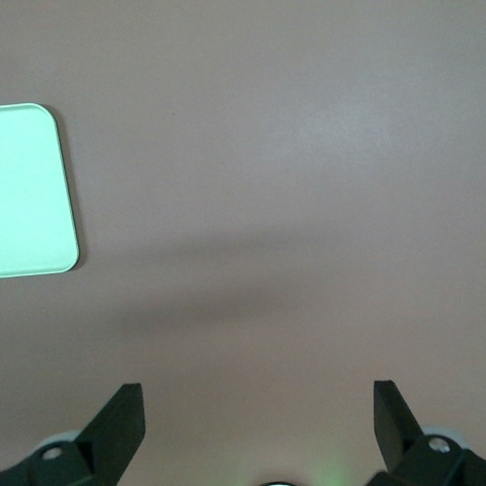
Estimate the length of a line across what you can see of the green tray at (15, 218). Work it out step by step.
True span ≈ 26.9 cm
Opposite edges: (4, 106), (19, 276)
Apparent span = √((19 - 4)² + (276 - 106)²) = 171 px
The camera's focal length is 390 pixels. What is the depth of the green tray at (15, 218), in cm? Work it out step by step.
Distance = focal length · true span / apparent span = 390 · 26.9 / 171 = 61.4 cm
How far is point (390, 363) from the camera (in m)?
0.659
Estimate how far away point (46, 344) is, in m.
0.665
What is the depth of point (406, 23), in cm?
56.6
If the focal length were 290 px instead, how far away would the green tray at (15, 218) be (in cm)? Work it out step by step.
Distance = focal length · true span / apparent span = 290 · 26.9 / 171 = 45.6 cm
